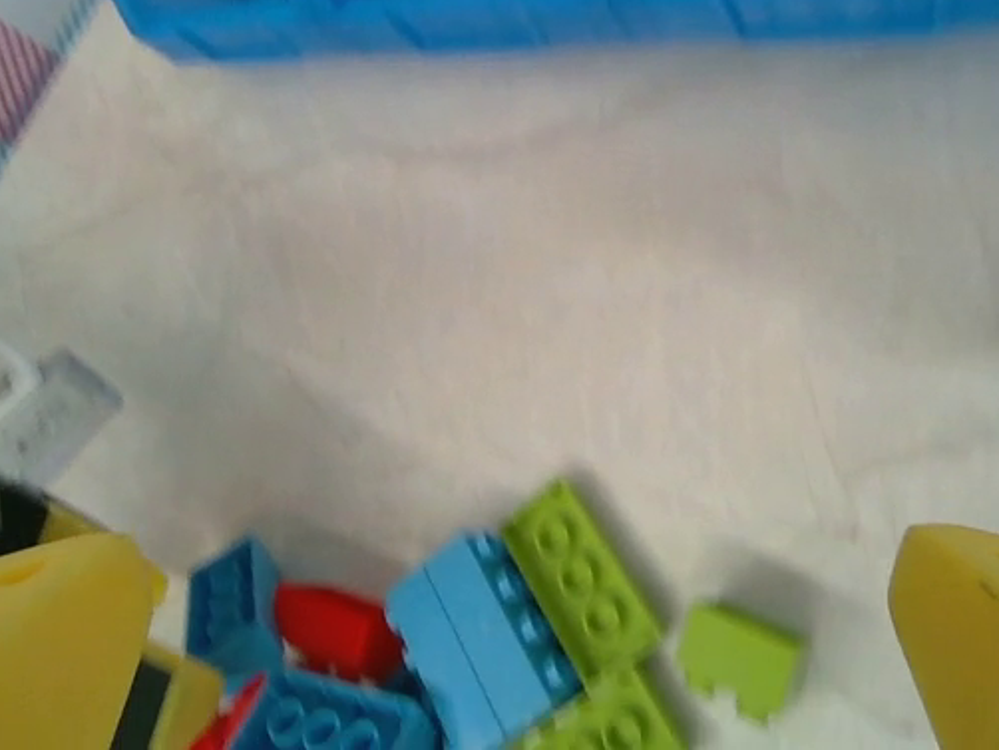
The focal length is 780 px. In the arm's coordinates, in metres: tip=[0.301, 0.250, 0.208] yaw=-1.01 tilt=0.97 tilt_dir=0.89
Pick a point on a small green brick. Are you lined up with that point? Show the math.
Small green brick: pixel (737, 651)
Spot straight below the gripper: (777, 612)
Offset right in the picture ≈ -0.008 m
Offset up in the picture ≈ -0.011 m
Picture right, in the arm's axes = (cos(yaw), sin(yaw)) = (cos(-1.01), sin(-1.01)) = (0.532, -0.847)
Picture up, in the arm's axes = (-sin(yaw), cos(yaw)) = (0.847, 0.532)
Move = offset right × picture right + offset up × picture up = -0.008 × (0.532, -0.847) + (-0.011) × (0.847, 0.532) = (-0.014, 0.001) m
New position = tip + move = (0.301, 0.250) + (-0.014, 0.001) = (0.287, 0.251) m
Distance to move = √((-0.014)² + 0.001²) = 0.014 m
Lined up (within 0.02 m)? 0.014 < 0.02, so yes
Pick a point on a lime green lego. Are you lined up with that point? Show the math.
Lime green lego: pixel (603, 621)
Spot straight below the gripper: (777, 612)
Offset right in the picture ≈ -0.056 m
Offset up in the picture ≈ -0.001 m
Picture right, in the arm's axes = (cos(yaw), sin(yaw)) = (cos(-1.01), sin(-1.01)) = (0.532, -0.847)
Picture up, in the arm's axes = (-sin(yaw), cos(yaw)) = (0.847, 0.532)
Move = offset right × picture right + offset up × picture up = -0.056 × (0.532, -0.847) + (-0.001) × (0.847, 0.532) = (-0.031, 0.047) m
New position = tip + move = (0.301, 0.250) + (-0.031, 0.047) = (0.270, 0.297) m
Distance to move = √((-0.031)² + 0.047²) = 0.056 m
Lined up (within 0.02 m)? 0.056 ≥ 0.02, so no
